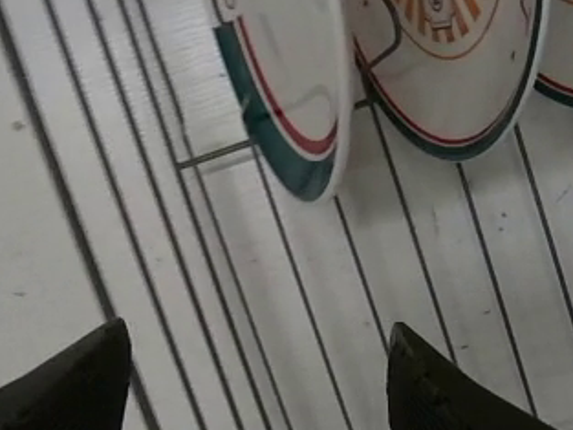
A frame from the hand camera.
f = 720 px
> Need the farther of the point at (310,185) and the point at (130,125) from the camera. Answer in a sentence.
It's the point at (130,125).
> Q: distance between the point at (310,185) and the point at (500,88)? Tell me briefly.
Around 85 mm, point to point.
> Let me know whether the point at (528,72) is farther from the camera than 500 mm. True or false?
false
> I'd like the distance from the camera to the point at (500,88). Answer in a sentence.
It's 246 mm away.
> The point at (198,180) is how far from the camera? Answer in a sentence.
That's 384 mm.
